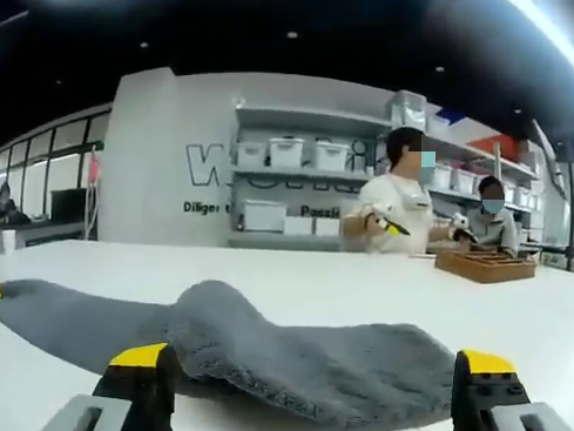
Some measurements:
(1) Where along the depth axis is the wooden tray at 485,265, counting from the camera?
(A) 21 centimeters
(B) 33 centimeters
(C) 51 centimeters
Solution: (C)
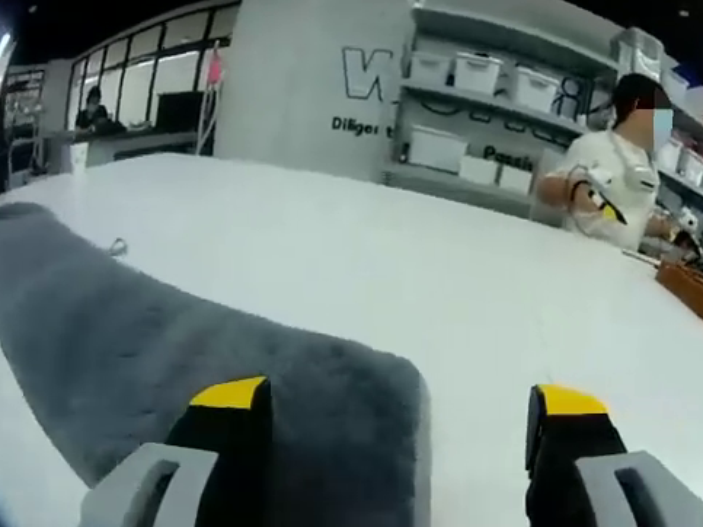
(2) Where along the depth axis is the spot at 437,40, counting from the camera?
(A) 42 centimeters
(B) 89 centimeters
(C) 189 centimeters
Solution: (C)
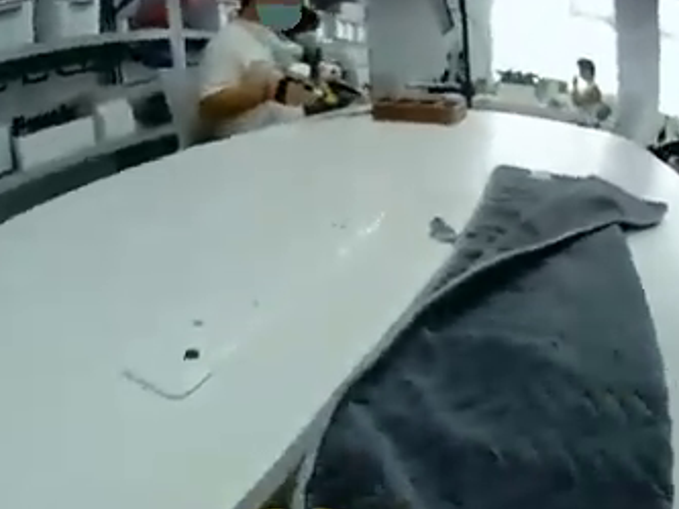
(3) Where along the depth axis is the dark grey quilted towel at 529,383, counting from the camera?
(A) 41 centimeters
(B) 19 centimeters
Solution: (B)
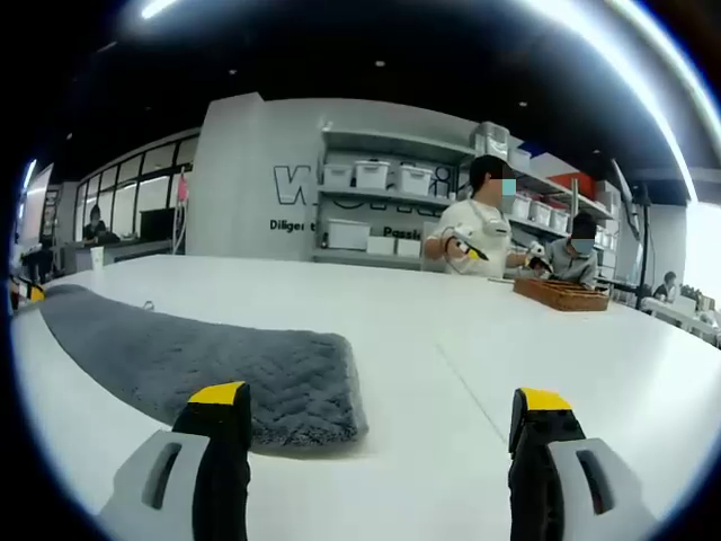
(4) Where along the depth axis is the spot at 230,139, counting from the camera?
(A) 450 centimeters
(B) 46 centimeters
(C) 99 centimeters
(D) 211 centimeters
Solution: (D)
